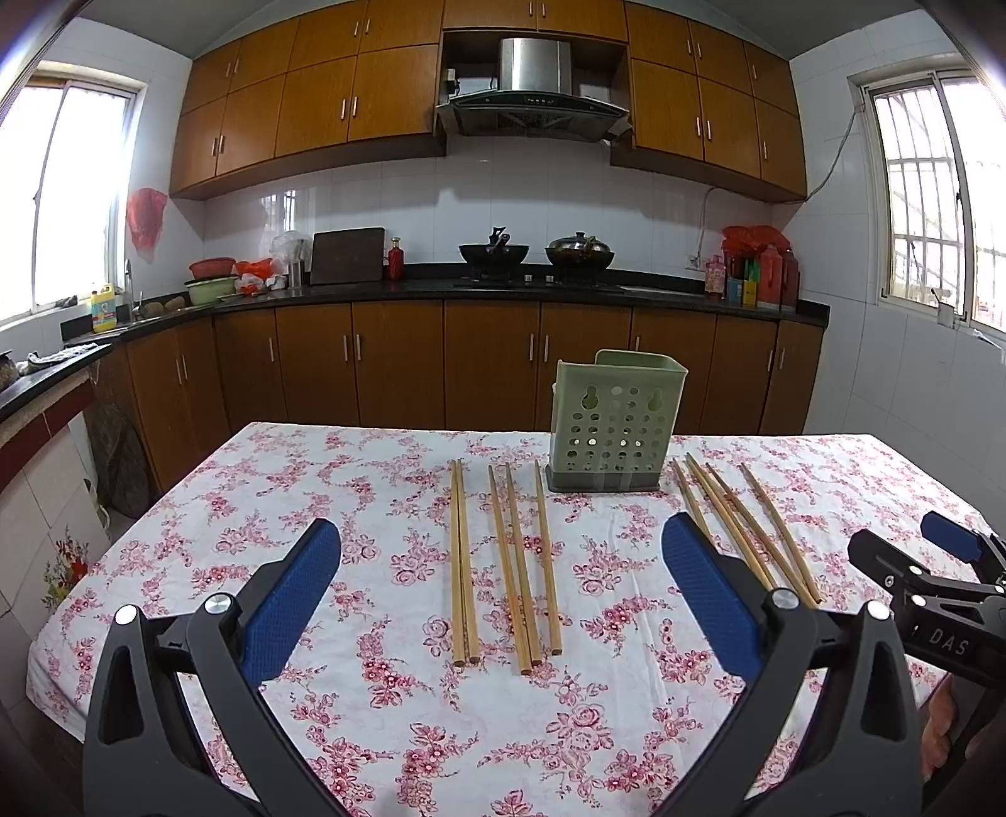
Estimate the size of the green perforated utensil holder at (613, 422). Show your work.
Physical size ~ 15.3 cm
Edge pixels: (610, 491), (623, 351)
Size in pixels = sqrt((623 - 610)**2 + (491 - 351)**2) = 141 px
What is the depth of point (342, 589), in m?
0.26
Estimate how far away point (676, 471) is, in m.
0.44
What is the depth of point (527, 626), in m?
0.24
